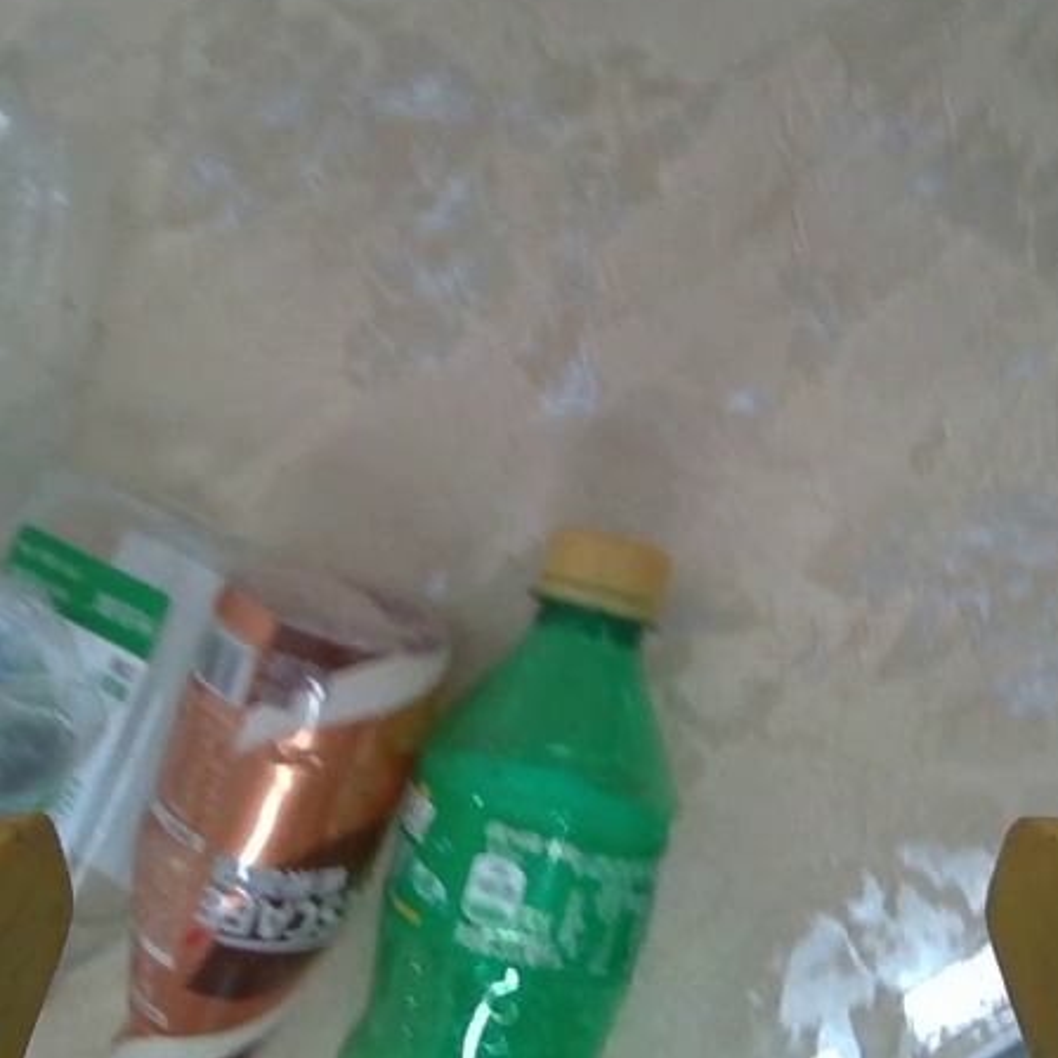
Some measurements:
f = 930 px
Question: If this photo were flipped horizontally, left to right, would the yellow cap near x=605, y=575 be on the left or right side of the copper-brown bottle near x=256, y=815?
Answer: left

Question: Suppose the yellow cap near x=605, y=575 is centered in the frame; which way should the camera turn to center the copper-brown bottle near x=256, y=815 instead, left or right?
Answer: left

